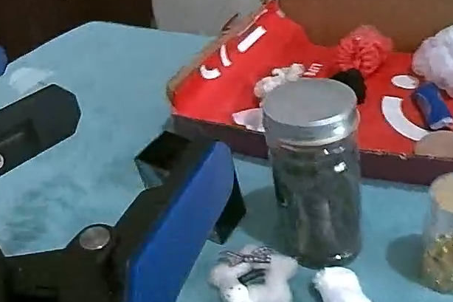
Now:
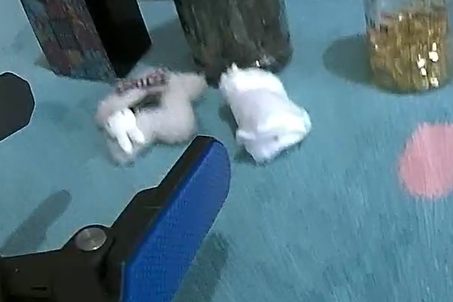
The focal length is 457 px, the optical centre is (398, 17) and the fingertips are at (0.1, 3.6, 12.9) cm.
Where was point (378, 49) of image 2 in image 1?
[429, 258]
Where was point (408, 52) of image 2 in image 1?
[450, 265]
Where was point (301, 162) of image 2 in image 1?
out of view
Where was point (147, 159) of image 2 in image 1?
out of view
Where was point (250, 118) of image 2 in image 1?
out of view
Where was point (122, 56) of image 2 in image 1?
[223, 222]
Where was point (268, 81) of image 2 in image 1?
[349, 279]
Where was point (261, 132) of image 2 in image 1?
out of view
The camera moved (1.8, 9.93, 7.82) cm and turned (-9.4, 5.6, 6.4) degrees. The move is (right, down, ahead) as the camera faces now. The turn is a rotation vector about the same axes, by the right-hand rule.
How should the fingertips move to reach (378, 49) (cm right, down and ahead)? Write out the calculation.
In image 1: (429, 258)
Lens distortion: too large to triangulate
Depth by eye ≈ 21.0 cm
Right of the camera = (x − centre x) × depth ÷ focal length = (378 − 398) × 21.0 ÷ 457 = -0.9 cm
Down from the camera = (y − centre y) × depth ÷ focal length = (49 − 17) × 21.0 ÷ 457 = 1.5 cm
Offset = (right, down, depth) − fingertips = (-0.9, 1.5, 21.0) − (0.1, 3.6, 12.9) = (-1.0, -2.1, 8.1) cm
Would the fingertips close on that exact spot? no
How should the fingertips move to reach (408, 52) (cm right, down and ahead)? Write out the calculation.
In image 1: (450, 265)
Lens distortion: too large to triangulate
Depth by eye ≈ 20.5 cm
Right of the camera = (x − centre x) × depth ÷ focal length = (408 − 398) × 20.5 ÷ 457 = 0.4 cm
Down from the camera = (y − centre y) × depth ÷ focal length = (52 − 17) × 20.5 ÷ 457 = 1.6 cm
Offset = (right, down, depth) − fingertips = (0.4, 1.6, 20.5) − (0.1, 3.6, 12.9) = (0.3, -2.0, 7.6) cm
Would the fingertips close on that exact spot? no
